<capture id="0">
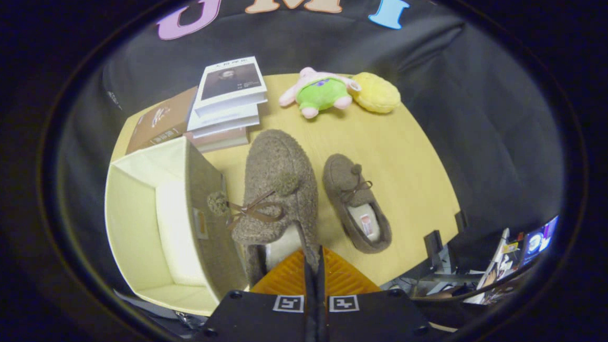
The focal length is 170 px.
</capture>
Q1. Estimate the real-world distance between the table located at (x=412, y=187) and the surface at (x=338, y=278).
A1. I get 40.0 cm.

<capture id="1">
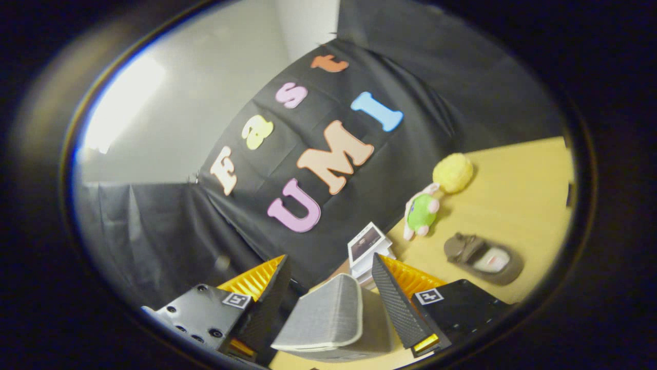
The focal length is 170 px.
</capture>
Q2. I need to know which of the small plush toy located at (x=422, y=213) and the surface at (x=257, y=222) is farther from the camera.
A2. That would be the surface at (x=257, y=222).

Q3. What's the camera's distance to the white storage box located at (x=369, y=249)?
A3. It's 54.6 cm away.

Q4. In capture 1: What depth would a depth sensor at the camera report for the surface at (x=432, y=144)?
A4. 80.7 cm, roughly.

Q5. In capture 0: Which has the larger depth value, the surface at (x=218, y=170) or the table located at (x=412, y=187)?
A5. The table located at (x=412, y=187) is further away.

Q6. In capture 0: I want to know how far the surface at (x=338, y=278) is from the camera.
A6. I'd estimate 8.3 cm.

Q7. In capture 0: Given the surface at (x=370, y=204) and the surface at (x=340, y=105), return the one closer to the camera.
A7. Looks like the surface at (x=370, y=204).

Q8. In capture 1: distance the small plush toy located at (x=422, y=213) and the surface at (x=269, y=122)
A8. Estimated: 112.7 cm.

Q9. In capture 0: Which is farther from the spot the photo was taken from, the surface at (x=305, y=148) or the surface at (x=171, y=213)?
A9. The surface at (x=305, y=148), by depth.

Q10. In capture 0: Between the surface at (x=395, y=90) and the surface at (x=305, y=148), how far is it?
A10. Looks like 36.8 cm.

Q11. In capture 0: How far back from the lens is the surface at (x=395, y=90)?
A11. About 43.3 cm.

